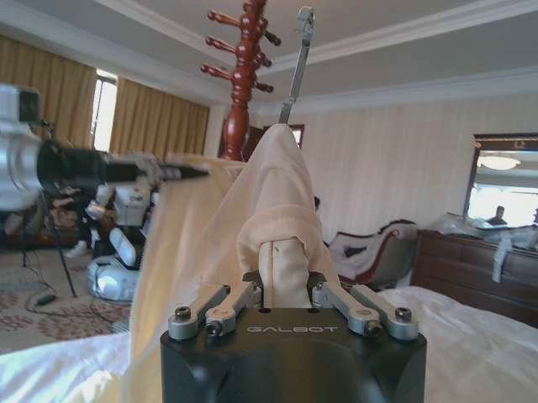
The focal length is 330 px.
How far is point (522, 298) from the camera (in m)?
2.505
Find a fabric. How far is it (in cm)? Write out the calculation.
Position in the image: (155, 122)
Endpoints: (114, 115), (206, 126)
Apparent size = √((206 − 114)² + (126 − 115)²) = 93 px
Actual size ≈ 155.1 cm
Depth = focal length × actual size / apparent size = 330 × 155.1 / 93 = 550.4 cm
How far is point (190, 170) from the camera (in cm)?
41.1
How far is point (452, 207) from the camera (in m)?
3.366
